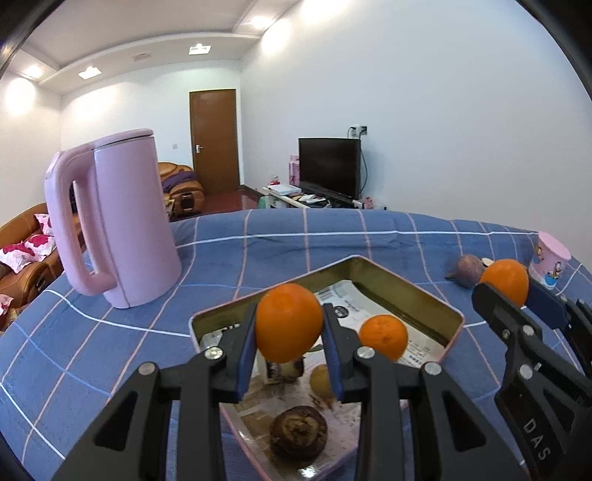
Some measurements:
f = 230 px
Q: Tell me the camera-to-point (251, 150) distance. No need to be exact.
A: 3.5 metres
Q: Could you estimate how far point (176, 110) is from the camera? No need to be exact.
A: 3.0 metres
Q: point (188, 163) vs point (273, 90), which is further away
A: point (188, 163)
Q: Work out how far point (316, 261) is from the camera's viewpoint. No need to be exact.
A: 0.3 metres
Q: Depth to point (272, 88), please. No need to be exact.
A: 2.4 metres
